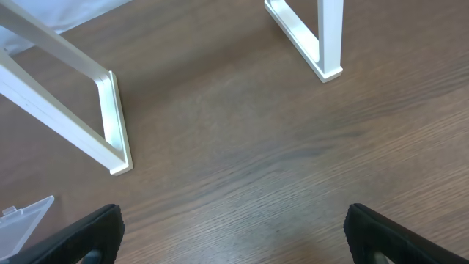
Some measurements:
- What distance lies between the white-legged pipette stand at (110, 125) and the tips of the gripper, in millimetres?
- 275 mm.
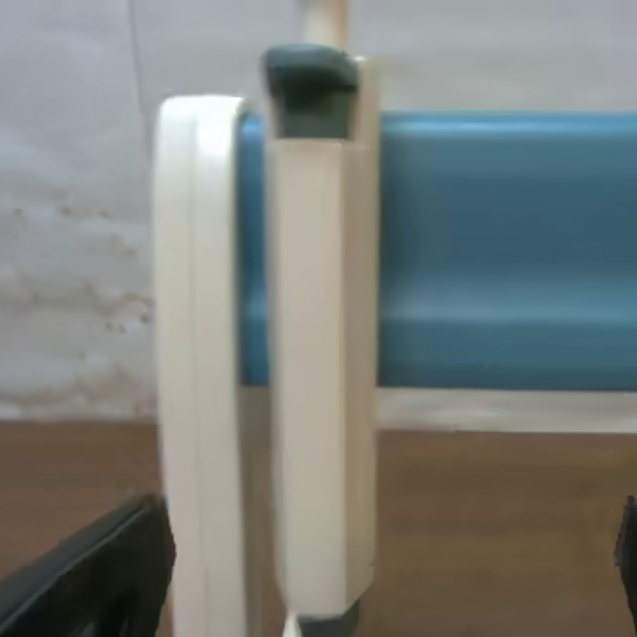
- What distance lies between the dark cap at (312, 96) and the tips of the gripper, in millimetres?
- 82 mm.
